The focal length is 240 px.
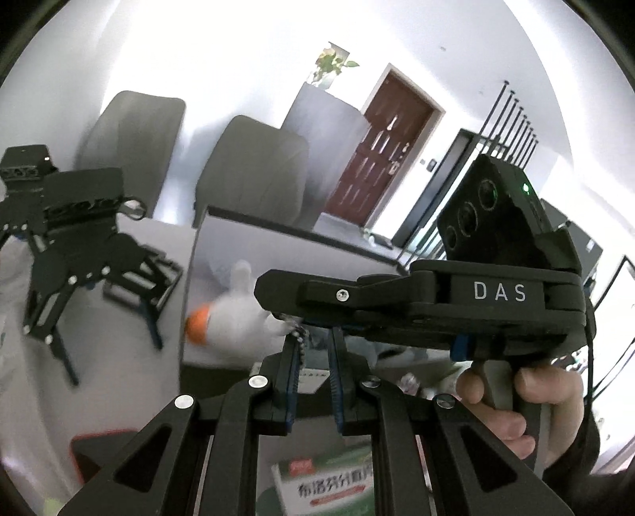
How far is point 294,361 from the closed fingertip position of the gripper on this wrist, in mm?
41

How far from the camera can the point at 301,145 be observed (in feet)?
3.084

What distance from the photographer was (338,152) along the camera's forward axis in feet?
3.557

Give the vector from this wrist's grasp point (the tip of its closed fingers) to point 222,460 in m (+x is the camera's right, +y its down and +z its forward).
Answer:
(-0.022, 0.011, -0.089)

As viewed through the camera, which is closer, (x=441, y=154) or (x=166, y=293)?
(x=166, y=293)

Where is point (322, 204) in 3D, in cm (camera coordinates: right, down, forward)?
(3.5, -34.1, 124.2)

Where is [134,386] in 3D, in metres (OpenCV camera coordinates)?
(-0.169, 0.109, 0.160)

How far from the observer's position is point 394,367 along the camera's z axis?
0.196 metres

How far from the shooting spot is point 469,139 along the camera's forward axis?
2.289 meters

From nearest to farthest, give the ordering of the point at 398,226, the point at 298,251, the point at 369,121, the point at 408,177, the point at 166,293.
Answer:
1. the point at 166,293
2. the point at 298,251
3. the point at 369,121
4. the point at 408,177
5. the point at 398,226

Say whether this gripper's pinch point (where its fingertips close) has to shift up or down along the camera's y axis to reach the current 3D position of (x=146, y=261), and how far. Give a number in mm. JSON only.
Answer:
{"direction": "up", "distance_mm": 43}

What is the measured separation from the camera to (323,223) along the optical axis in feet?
9.223

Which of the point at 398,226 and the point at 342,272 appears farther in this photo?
the point at 398,226

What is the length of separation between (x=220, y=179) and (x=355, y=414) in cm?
97.2

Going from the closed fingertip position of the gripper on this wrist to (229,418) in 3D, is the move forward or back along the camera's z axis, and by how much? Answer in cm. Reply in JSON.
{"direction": "back", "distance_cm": 7.3}

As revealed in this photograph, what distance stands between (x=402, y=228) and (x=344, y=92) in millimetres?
1981

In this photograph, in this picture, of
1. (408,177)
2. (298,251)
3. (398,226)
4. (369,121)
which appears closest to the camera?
(298,251)

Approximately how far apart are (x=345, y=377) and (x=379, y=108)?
3046 mm

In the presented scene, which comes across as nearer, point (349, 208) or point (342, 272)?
point (342, 272)

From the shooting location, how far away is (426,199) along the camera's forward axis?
9.535ft

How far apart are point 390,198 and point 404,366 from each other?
122.52 inches

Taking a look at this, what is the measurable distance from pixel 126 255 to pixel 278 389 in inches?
8.64

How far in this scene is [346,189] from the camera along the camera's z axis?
292.6 cm

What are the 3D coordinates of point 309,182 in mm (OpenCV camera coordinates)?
(-29, -425, 1143)

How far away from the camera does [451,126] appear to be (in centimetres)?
245.5

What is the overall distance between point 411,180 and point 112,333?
331.3 cm

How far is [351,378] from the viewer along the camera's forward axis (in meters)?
0.076
